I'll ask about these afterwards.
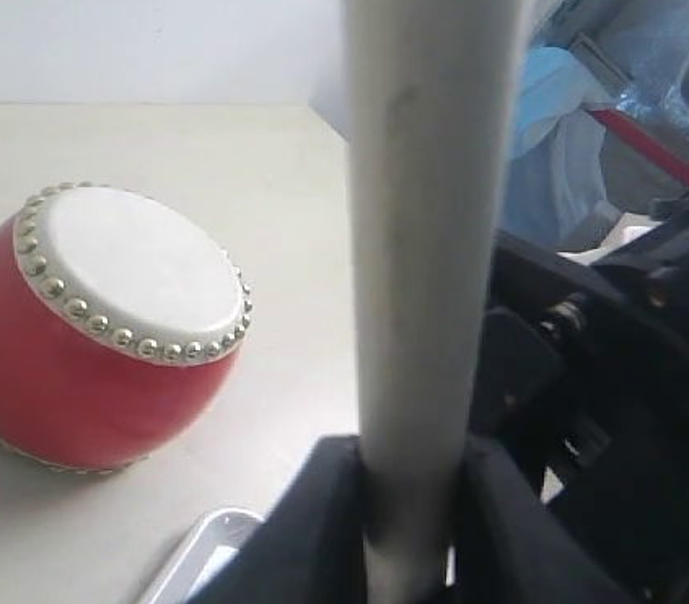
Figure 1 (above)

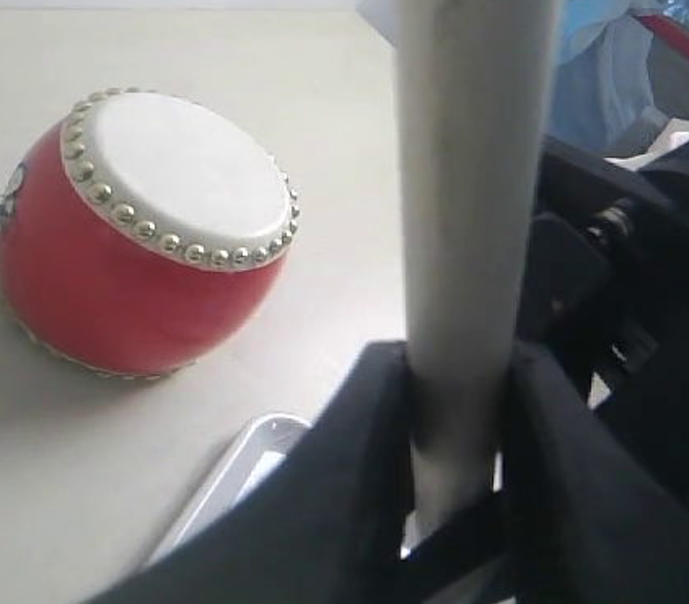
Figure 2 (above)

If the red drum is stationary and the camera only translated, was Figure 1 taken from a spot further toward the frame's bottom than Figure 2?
no
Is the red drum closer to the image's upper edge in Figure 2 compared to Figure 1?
yes
